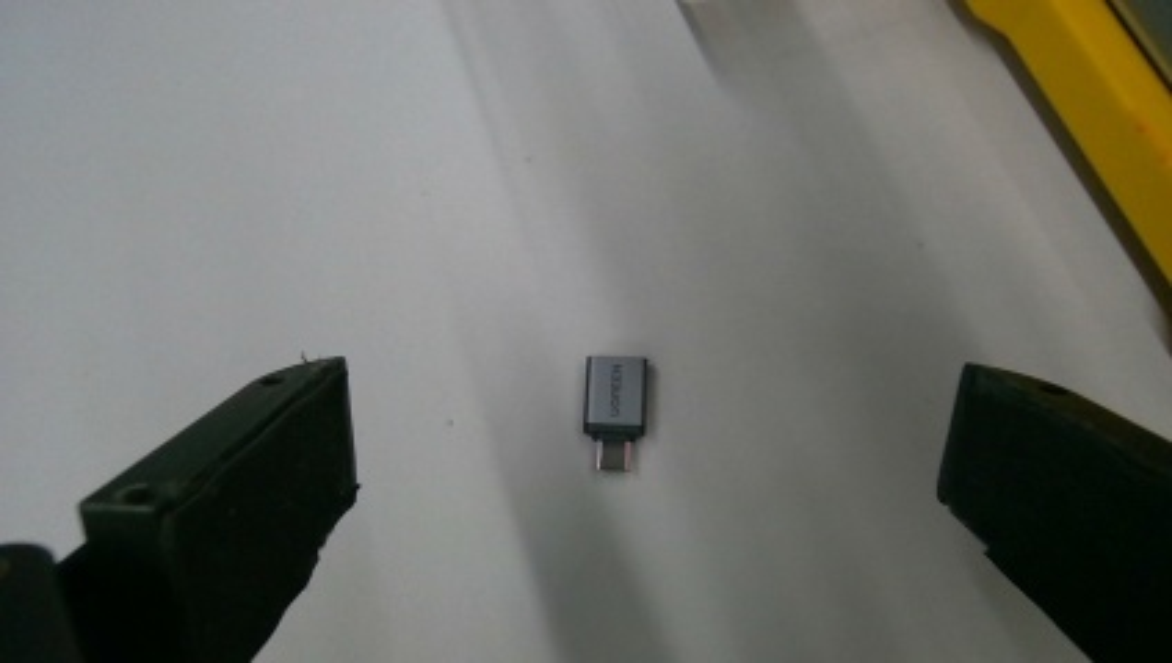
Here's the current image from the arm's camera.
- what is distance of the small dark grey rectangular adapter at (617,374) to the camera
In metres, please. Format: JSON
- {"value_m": 0.141}
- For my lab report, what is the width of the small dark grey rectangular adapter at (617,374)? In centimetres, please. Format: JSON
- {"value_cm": 1.4}
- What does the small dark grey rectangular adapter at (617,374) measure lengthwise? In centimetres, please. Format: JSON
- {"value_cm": 2.7}
